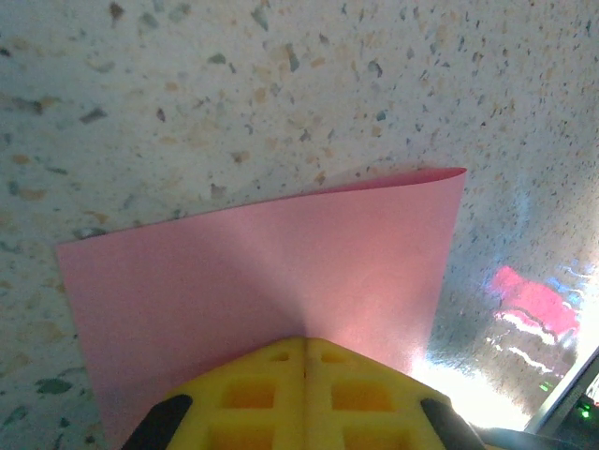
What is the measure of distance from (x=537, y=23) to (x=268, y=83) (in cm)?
9.8

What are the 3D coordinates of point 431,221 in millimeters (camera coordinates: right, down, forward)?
(40, -1, 111)

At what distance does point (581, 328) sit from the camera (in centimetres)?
30.6

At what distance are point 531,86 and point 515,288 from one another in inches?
3.86

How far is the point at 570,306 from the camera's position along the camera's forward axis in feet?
0.836

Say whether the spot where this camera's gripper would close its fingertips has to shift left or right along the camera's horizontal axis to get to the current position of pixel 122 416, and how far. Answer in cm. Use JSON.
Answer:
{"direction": "left", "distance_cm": 3.5}

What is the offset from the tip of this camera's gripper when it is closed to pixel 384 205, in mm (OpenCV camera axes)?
(21, -39, 1)

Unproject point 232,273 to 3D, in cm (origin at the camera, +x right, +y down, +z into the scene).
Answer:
(-1.3, 1.0, 7.4)

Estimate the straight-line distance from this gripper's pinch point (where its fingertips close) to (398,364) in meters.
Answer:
0.051

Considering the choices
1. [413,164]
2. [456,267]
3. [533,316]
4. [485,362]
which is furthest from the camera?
[533,316]

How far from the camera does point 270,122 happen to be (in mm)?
67

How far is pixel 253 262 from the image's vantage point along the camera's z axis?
76 mm

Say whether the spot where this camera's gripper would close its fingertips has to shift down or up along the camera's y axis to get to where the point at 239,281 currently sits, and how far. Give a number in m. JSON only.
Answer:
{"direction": "up", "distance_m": 0.022}

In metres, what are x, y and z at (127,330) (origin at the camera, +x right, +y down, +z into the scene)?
(-0.030, 0.019, 0.064)

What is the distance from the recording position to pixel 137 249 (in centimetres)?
6.0

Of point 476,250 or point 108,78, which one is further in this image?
point 476,250

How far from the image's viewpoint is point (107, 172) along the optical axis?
0.054 m

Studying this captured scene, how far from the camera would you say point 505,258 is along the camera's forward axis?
0.512 ft

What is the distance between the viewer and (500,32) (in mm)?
101

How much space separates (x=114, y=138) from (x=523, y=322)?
22.3 centimetres

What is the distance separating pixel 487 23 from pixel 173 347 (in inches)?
4.35

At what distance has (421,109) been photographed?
0.092 m

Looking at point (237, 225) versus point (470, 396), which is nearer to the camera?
point (237, 225)

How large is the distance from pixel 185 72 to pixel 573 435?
46.7 centimetres

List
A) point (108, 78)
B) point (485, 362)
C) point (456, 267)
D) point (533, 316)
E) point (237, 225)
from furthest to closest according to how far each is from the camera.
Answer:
point (533, 316), point (485, 362), point (456, 267), point (237, 225), point (108, 78)

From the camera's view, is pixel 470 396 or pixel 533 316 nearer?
pixel 470 396

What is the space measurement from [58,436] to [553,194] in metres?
0.196
